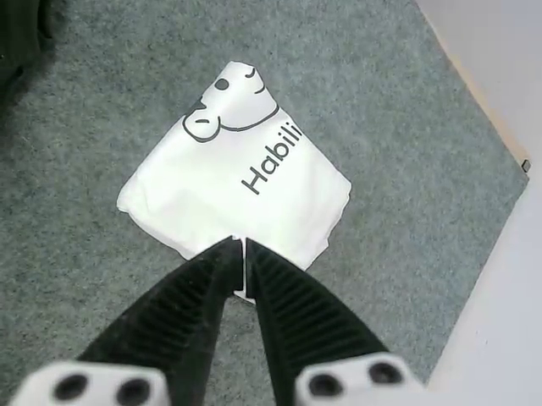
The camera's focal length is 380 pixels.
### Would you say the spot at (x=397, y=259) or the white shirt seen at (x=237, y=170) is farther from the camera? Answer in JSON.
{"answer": "spot at (x=397, y=259)"}

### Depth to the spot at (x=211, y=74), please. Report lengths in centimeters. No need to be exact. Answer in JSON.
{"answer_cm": 30}

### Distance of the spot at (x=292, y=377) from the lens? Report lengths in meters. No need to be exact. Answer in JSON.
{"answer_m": 0.08}

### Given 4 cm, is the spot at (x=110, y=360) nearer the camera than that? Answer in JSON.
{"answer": false}

